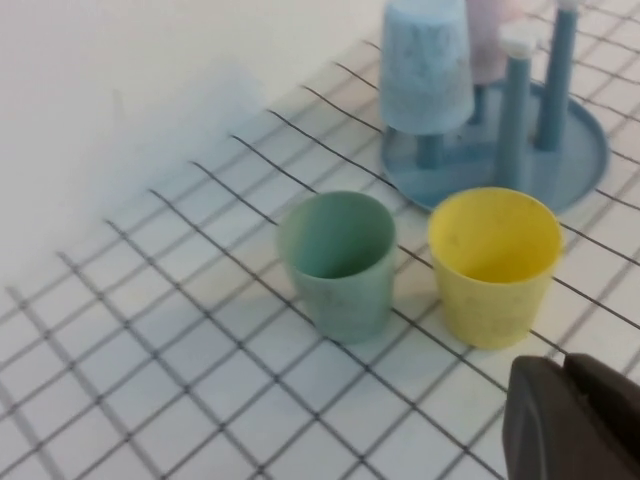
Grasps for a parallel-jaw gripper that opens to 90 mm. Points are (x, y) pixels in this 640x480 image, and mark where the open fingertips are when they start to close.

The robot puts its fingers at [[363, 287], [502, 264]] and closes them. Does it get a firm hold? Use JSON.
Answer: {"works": false, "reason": "blocked"}

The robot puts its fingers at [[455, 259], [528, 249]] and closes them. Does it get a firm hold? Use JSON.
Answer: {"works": false, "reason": "too_narrow"}

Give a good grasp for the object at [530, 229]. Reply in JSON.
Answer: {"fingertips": [[420, 263], [565, 244]]}

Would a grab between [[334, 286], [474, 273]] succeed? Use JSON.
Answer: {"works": false, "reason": "slips"}

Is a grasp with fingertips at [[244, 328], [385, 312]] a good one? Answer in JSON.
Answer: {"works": false, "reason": "slips"}

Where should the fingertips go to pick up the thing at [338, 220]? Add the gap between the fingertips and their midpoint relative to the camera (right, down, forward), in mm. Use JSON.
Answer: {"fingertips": [[276, 273], [406, 248]], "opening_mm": 90, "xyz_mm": [17, 9, 410]}

